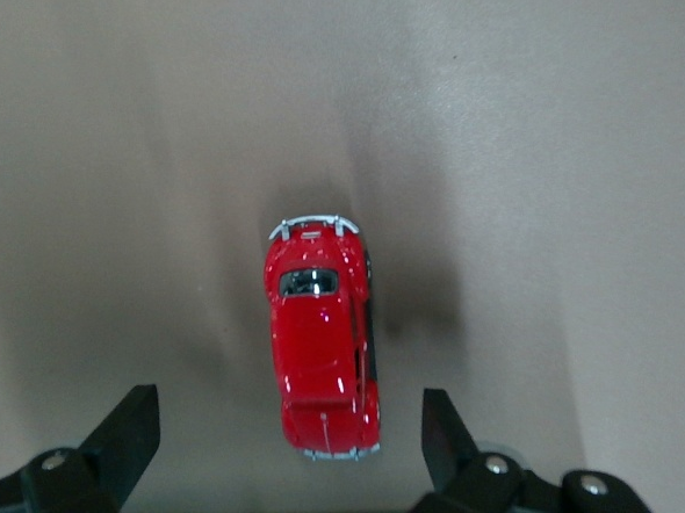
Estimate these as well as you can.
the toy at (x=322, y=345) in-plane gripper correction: 0.4 inches right, 0.5 inches up
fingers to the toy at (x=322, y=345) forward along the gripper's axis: 0.8 inches
